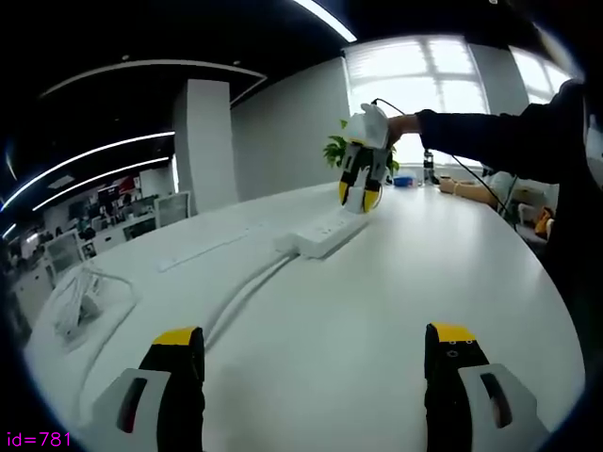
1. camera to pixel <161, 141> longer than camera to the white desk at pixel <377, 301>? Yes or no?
yes
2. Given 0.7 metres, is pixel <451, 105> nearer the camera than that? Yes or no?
no
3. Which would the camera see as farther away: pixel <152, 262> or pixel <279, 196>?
pixel <279, 196>
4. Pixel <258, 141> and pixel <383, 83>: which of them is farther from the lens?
pixel <258, 141>
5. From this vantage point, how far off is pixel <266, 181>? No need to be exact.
3.2 metres
